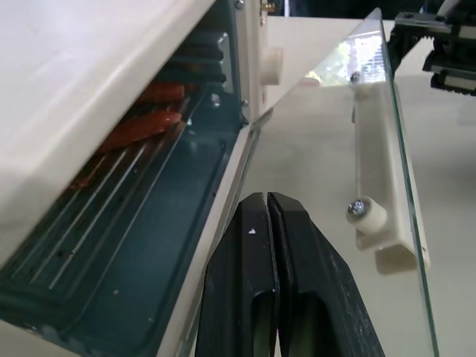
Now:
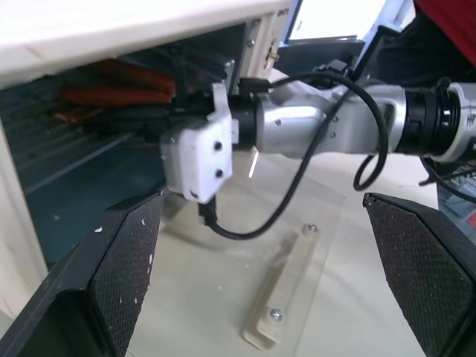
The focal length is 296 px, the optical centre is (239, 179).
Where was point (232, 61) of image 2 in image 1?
[224, 34]
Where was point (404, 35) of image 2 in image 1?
out of view
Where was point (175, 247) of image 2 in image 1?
hidden
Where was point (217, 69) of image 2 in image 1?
[209, 50]
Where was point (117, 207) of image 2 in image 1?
on the gripper
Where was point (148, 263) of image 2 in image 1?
on the gripper
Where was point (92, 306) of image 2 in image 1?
on the gripper
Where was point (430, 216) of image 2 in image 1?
on the gripper
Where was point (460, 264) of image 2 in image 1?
on the gripper
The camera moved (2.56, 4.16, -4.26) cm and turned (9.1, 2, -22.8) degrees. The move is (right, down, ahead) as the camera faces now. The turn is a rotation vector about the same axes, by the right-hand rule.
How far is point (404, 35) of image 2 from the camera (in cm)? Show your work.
Same point in image 1: out of view, so can't triangulate
Depth by eye ≈ 83.9 cm
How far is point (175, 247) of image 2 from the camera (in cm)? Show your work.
Same point in image 1: hidden, so can't triangulate
Depth by eye ≈ 26.5 cm
